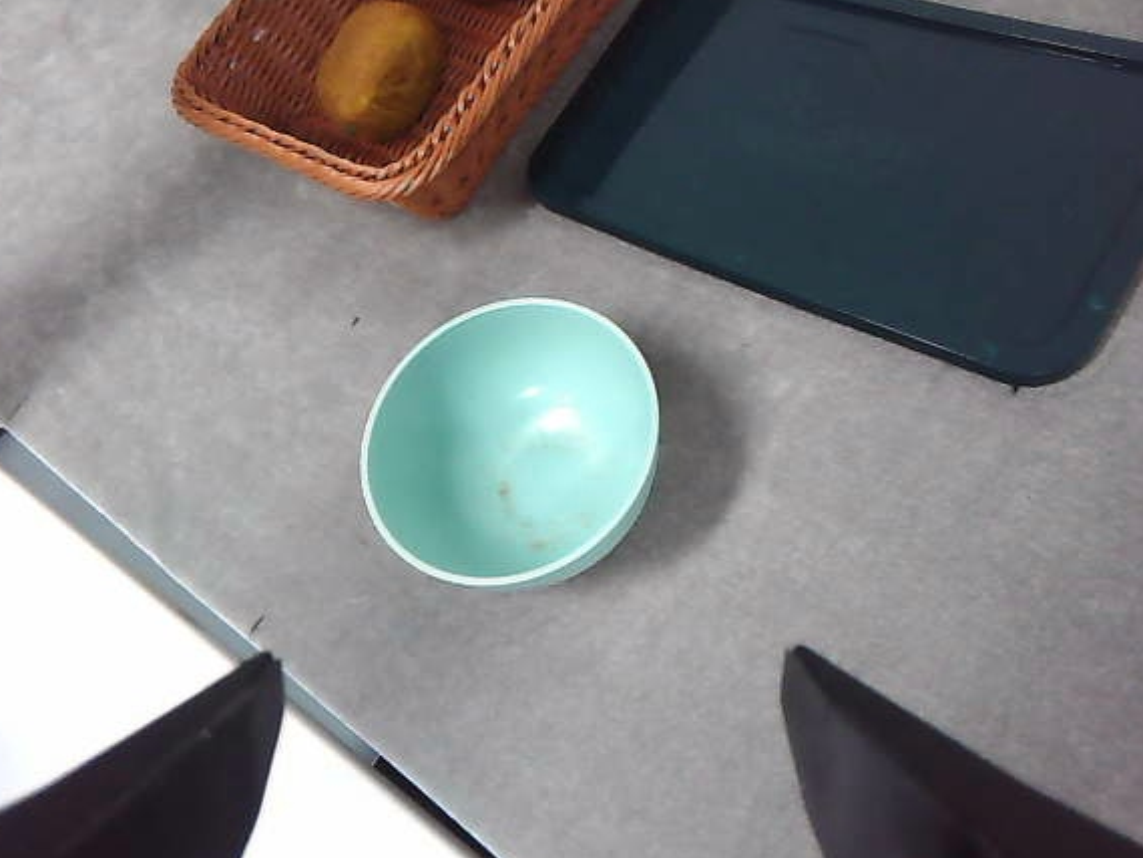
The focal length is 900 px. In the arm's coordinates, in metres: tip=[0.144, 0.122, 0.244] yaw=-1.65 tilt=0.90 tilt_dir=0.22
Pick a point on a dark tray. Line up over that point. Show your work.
Dark tray: pixel (929, 173)
Spot straight below the gripper: (760, 835)
Gap right in the image ≈ 0.100 m
Gap up in the image ≈ 0.259 m
Image right, in the arm's axes = (cos(yaw), sin(yaw)) = (cos(-1.65), sin(-1.65)) = (-0.079, -0.997)
Image up, in the arm's axes = (-sin(yaw), cos(yaw)) = (0.997, -0.079)
Move = gap right × image right + gap up × image up = 0.100 × (-0.079, -0.997) + 0.259 × (0.997, -0.079) = (0.250, -0.120) m
New position = tip + move = (0.144, 0.122) + (0.250, -0.120) = (0.394, 0.002) m
Length of the move = √(0.250² + (-0.120)²) = 0.277 m
Already lined up (within 0.02 m)? 0.277 ≥ 0.02, so no
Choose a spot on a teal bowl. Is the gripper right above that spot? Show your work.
Teal bowl: pixel (509, 449)
Spot straight below the gripper: (760, 835)
Gap right in the image ≈ -0.090 m
Gap up in the image ≈ 0.159 m
Image right, in the arm's axes = (cos(yaw), sin(yaw)) = (cos(-1.65), sin(-1.65)) = (-0.079, -0.997)
Image up, in the arm's axes = (-sin(yaw), cos(yaw)) = (0.997, -0.079)
Move = gap right × image right + gap up × image up = -0.090 × (-0.079, -0.997) + 0.159 × (0.997, -0.079) = (0.166, 0.077) m
New position = tip + move = (0.144, 0.122) + (0.166, 0.077) = (0.310, 0.199) m
Length of the move = √(0.166² + 0.077²) = 0.183 m
Lined up (within 0.02 m)? 0.183 ≥ 0.02, so no
